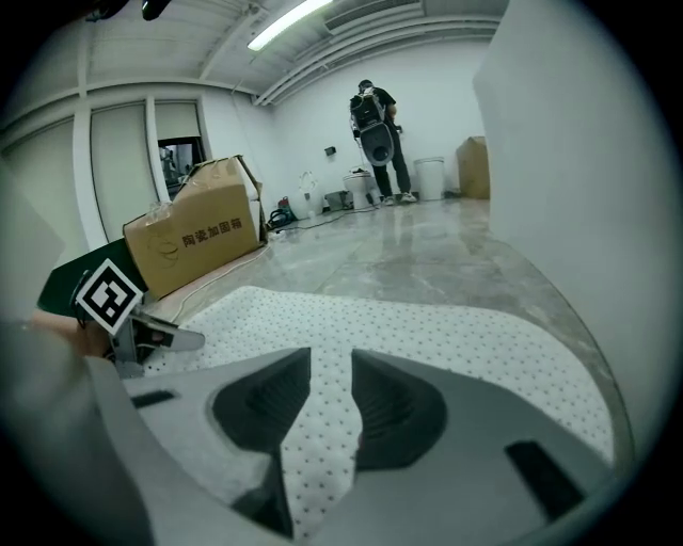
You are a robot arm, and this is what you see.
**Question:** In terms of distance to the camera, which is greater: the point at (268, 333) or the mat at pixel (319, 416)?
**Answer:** The point at (268, 333).

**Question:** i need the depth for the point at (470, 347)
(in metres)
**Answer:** About 0.148 m.

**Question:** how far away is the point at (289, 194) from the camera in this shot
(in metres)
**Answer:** About 3.036 m.

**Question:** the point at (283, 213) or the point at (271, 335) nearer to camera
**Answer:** The point at (271, 335).

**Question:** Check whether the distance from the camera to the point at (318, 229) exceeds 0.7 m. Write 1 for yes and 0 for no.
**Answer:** 1

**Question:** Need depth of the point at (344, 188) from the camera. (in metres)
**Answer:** About 2.642 m.

